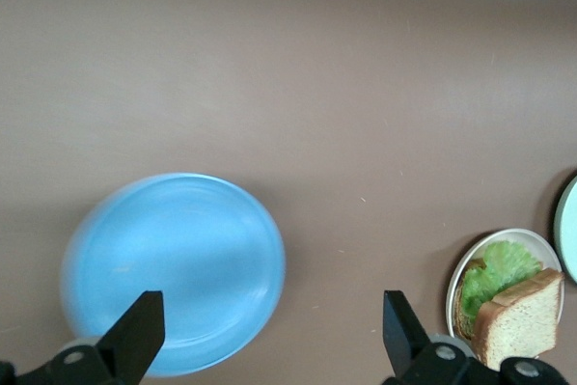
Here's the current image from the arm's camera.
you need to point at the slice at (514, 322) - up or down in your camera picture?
Down
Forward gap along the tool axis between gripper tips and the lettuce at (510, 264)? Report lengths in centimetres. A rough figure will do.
31 centimetres
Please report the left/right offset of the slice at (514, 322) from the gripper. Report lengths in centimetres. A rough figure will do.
Right by 26 centimetres
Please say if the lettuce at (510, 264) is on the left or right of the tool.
Right
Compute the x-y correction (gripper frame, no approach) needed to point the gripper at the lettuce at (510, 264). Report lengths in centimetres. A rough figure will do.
Right by 29 centimetres and down by 10 centimetres
